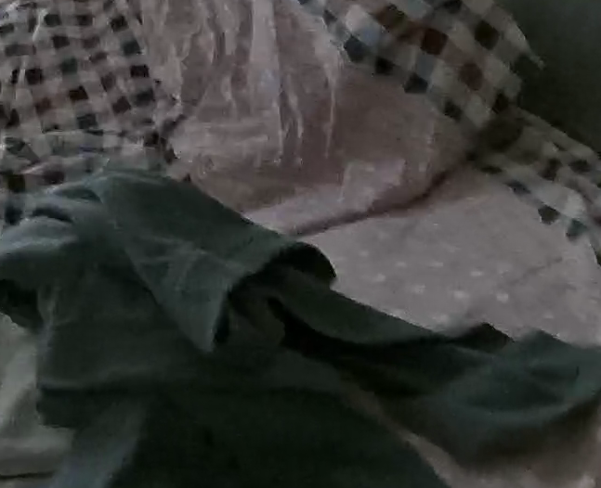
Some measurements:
* **estimated depth of the surface at 15,385:** 31.1 cm
* **distant one of the surface at 115,404, the surface at 284,22:** the surface at 284,22
* **farthest of the surface at 400,363 and the surface at 359,122:** the surface at 359,122
* **measured depth of the surface at 599,393:** 25.0 cm
* **lens-to-surface at 26,56 distance:** 71.5 cm
